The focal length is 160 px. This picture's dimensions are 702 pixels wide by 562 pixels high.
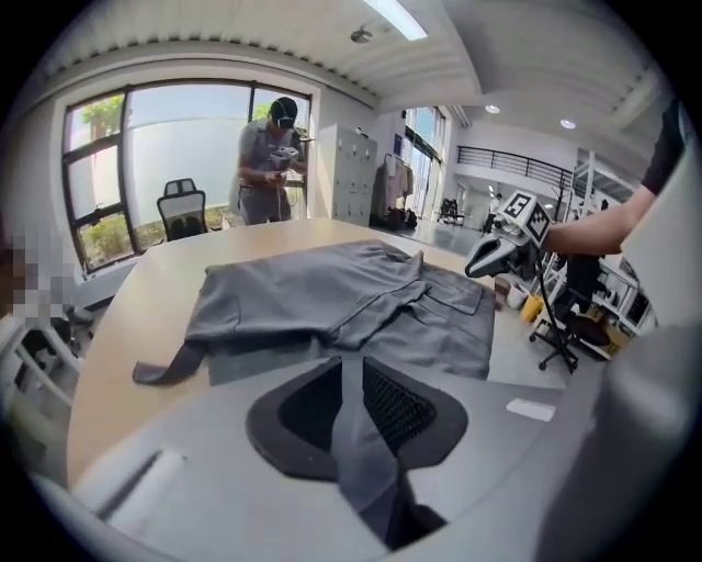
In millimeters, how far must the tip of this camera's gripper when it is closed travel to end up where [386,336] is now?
110

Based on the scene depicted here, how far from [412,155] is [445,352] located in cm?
564.7

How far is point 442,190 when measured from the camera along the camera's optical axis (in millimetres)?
5673

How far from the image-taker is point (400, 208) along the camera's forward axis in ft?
12.78

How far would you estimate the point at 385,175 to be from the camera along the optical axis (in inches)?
116.19

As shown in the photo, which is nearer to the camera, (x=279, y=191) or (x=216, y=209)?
(x=279, y=191)

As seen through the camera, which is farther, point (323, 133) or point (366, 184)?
point (366, 184)

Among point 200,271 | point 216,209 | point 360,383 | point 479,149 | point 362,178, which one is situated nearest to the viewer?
point 360,383

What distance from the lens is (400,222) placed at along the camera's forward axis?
356.4cm

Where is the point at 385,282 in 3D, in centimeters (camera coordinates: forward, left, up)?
(33.5, -7.6, -1.0)

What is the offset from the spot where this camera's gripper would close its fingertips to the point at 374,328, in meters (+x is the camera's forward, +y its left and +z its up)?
(0.107, -0.027, -0.016)

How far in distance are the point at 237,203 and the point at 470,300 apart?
1.68m

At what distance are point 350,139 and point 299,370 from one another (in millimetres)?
2707

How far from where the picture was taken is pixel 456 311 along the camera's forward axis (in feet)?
0.86

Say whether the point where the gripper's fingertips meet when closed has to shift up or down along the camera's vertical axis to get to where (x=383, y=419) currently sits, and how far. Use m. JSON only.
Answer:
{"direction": "down", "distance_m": 0.027}

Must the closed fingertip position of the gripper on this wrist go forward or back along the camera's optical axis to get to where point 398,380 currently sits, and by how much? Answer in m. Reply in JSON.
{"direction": "back", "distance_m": 0.041}

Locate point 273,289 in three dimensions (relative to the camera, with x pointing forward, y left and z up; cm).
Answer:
(27.1, 12.9, -2.0)

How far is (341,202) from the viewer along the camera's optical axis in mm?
2296

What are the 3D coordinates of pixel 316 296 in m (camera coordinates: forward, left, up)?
(0.269, 0.053, -0.032)

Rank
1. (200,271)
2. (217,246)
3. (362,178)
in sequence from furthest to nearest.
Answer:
(362,178) → (217,246) → (200,271)

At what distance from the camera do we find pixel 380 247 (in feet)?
1.65

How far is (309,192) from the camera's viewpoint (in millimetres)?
2503

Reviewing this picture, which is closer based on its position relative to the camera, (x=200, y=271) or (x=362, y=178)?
(x=200, y=271)

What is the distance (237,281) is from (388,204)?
3.58m

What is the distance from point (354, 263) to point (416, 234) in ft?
10.76

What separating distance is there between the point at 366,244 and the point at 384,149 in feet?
11.87

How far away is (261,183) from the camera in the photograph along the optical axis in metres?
1.05
